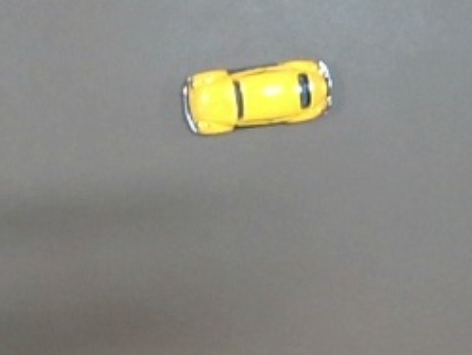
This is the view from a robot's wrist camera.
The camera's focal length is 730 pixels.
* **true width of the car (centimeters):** 4.3
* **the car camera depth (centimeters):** 54.1
